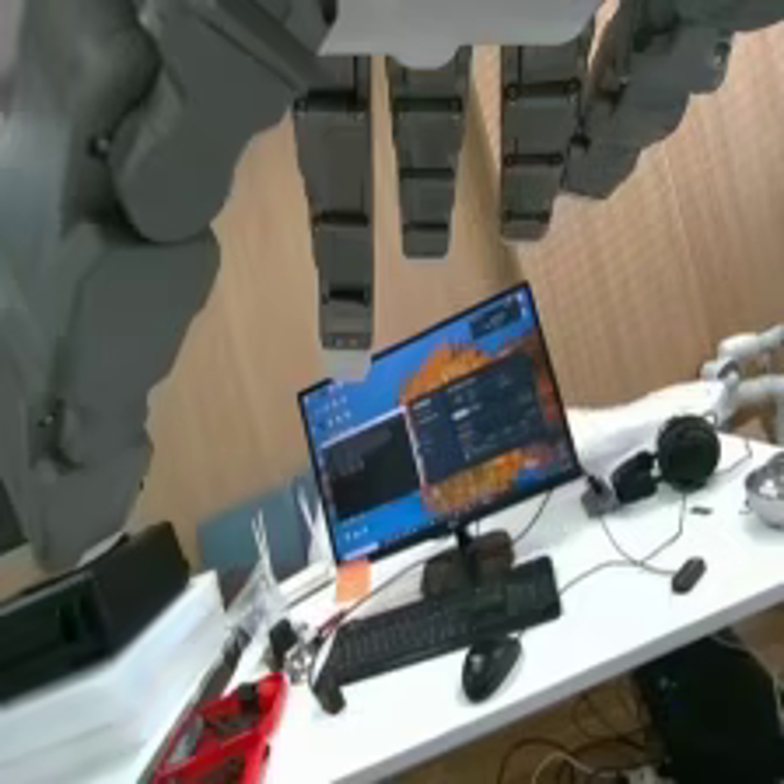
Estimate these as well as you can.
Taking its longest dimension, the monitor measures about 21.1 inches.
